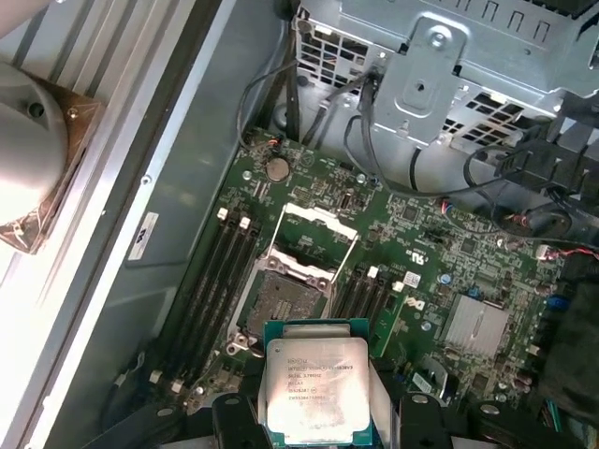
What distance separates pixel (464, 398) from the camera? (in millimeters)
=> 317 mm.
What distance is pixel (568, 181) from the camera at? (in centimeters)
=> 25.3 cm.
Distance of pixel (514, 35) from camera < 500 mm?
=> Yes.
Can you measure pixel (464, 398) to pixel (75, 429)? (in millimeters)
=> 298 mm.
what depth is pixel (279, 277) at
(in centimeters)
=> 32.2 cm.
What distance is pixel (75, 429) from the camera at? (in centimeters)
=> 23.5 cm.
